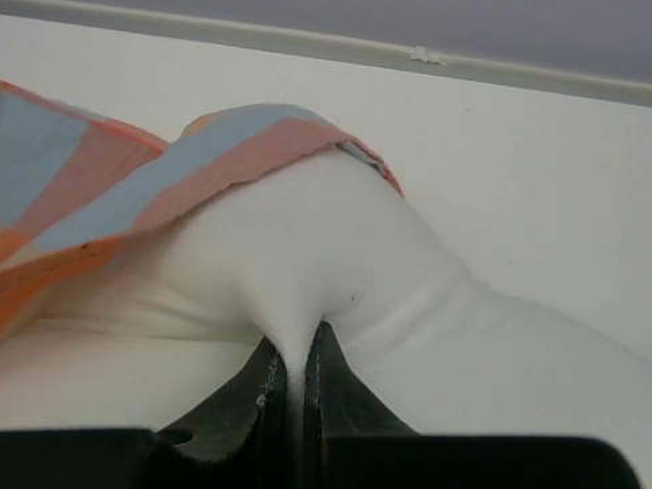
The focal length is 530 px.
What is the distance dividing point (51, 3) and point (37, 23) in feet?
0.14

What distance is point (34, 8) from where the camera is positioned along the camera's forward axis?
552 mm

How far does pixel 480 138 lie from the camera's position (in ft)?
1.50

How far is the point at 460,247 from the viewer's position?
15.78 inches

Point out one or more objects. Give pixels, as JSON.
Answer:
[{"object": "pillow", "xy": [333, 237]}]

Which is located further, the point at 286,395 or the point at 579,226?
the point at 579,226

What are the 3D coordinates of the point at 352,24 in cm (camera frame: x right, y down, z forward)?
(2.5, -21.1, 52.1)

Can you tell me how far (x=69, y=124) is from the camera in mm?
429

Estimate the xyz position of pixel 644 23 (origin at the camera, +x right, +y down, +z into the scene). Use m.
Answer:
(0.272, -0.188, 0.461)

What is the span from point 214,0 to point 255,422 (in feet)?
1.73

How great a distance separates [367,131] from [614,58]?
9.61 inches

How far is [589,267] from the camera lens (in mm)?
392

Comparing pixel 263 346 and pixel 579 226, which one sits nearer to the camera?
pixel 263 346

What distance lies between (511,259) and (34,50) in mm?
472

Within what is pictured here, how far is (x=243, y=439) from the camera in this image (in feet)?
0.23

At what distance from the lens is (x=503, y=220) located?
0.41m

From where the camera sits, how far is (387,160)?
44.1 cm
